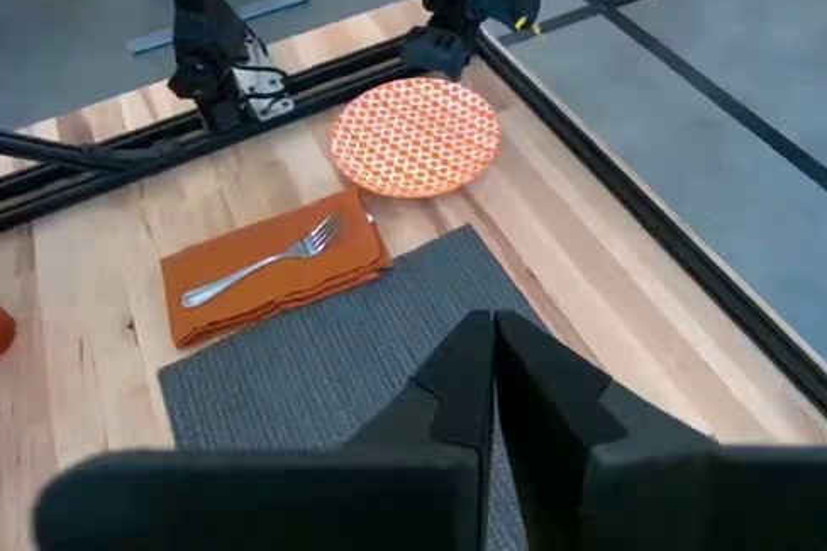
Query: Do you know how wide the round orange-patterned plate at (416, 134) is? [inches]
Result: 8.3 inches
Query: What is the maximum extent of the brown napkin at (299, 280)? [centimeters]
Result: 23.3 centimeters
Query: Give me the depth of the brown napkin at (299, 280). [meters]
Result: 0.582 meters
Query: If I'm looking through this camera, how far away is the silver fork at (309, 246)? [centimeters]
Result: 60.6 centimeters
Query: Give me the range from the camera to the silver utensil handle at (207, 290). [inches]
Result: 22.9 inches
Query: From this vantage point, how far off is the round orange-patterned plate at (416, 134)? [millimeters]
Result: 706 millimeters
